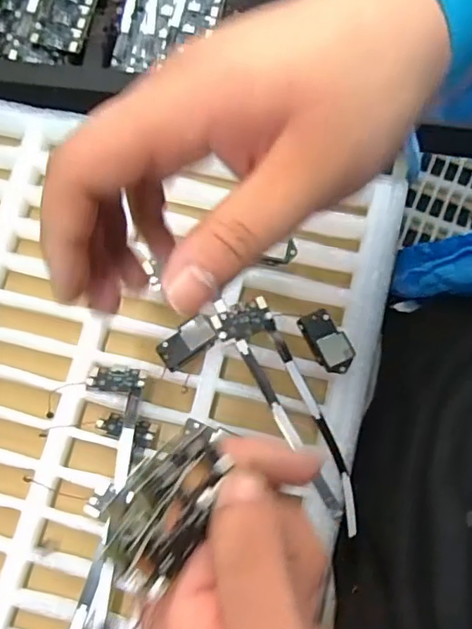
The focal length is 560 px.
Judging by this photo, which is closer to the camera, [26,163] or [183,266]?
[183,266]

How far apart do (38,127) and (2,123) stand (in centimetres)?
2.9

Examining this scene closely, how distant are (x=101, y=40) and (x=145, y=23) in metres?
0.049

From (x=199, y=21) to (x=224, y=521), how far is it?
0.446 m

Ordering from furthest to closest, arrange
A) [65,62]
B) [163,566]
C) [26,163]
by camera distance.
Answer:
1. [65,62]
2. [26,163]
3. [163,566]

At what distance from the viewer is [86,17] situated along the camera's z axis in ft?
1.534

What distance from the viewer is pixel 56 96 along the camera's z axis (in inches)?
17.50

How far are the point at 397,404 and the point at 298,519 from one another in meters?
0.194

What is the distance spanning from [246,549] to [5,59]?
44.1 cm

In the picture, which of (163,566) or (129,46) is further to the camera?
(129,46)

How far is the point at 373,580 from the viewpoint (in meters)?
0.319

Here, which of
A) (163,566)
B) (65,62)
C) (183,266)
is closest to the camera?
(163,566)

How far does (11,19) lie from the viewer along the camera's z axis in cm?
46.7

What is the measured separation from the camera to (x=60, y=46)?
45.8 cm

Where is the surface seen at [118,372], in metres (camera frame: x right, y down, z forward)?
(-0.073, 0.037, 0.336)

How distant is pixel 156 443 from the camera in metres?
0.327

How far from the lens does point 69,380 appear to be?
1.089ft

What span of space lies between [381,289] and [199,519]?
9.02 inches

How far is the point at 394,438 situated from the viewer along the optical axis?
0.356 metres

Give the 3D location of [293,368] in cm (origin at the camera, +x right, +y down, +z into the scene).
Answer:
(3.3, 3.4, 33.2)

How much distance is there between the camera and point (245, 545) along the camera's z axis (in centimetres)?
15.0

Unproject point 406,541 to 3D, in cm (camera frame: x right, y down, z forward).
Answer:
(10.0, 13.6, 32.2)
